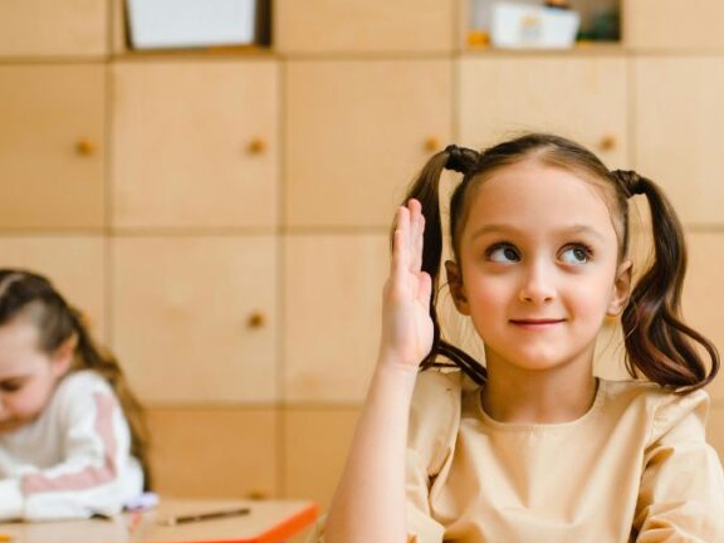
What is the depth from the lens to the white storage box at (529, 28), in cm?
294.3
